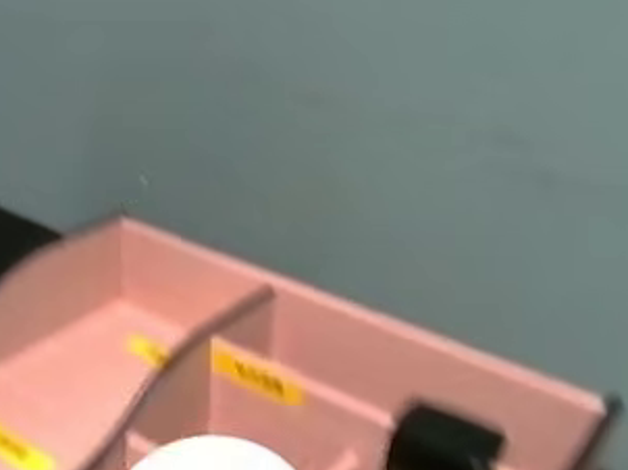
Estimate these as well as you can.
What's the camera depth reading for point column 65, row 260, in centimeters? Digits only.

43.3

How much distance separates the camera from point column 510, row 435, in centimeters? Digits only.

36.7

For this image, is the camera closer to point column 423, row 450 or not, when compared with point column 55, row 217?

Yes.

What's the depth of point column 608, row 69 in this frame, in centimeters? Digits only.

46.5

